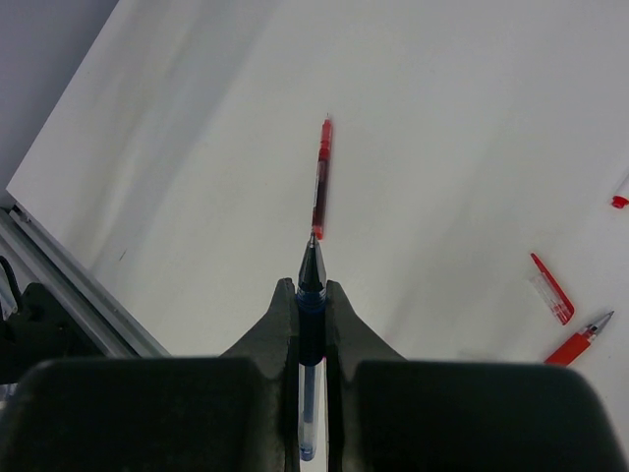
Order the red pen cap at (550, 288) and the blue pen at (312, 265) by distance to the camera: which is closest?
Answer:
I'd say the blue pen.
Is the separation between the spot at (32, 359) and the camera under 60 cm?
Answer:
Yes
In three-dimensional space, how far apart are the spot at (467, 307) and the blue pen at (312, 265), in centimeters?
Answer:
Close to 21.1 cm.
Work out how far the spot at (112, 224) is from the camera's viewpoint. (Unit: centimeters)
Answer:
Roughly 45.1 cm.
